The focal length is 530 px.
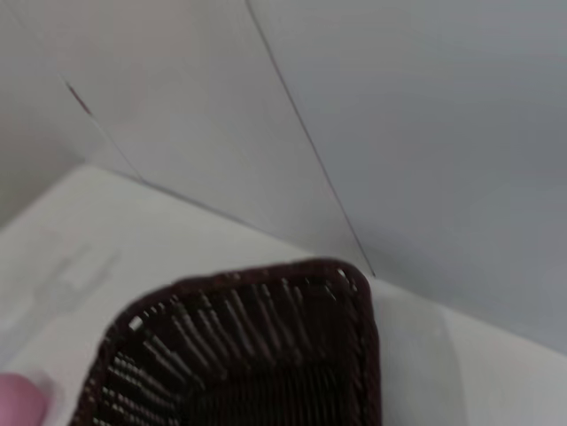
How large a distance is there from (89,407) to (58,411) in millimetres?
149

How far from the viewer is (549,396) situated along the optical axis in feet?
1.192

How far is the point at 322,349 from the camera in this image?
17.29 inches

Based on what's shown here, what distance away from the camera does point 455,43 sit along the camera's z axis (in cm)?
23.8

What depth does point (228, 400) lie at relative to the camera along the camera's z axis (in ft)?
1.474

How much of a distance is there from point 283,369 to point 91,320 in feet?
0.791

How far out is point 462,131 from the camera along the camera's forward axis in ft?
0.905

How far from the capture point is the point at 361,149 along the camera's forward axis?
34.4 centimetres

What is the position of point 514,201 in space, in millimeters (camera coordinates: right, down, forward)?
(121, -7, 291)

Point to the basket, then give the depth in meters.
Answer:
(267, 355), 0.459 meters

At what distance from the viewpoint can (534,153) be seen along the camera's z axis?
257mm

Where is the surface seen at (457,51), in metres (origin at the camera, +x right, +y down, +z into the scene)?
(0.075, -0.073, 0.241)

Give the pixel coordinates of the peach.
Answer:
(19, 405)

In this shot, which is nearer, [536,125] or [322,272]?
[536,125]

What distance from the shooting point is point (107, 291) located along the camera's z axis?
23.44 inches

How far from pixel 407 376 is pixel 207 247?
0.263 metres

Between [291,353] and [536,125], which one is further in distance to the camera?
[291,353]

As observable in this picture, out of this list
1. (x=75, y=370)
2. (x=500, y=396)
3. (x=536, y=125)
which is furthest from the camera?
(x=75, y=370)

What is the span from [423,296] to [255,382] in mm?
158
